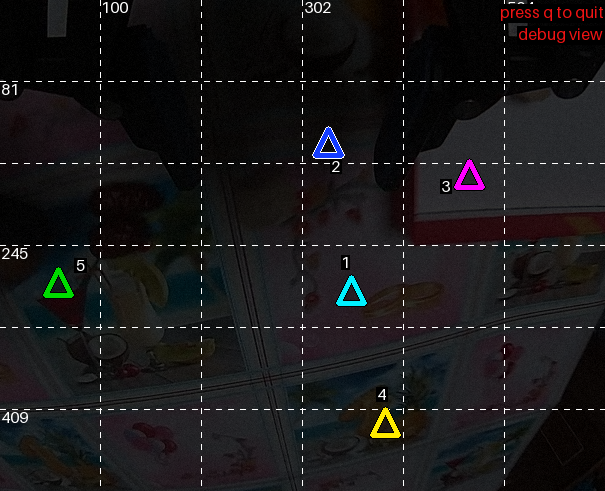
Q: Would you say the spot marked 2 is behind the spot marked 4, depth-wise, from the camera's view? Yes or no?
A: No
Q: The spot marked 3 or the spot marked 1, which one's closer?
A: The spot marked 3
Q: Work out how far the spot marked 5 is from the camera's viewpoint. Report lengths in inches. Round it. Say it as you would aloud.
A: Seven inches
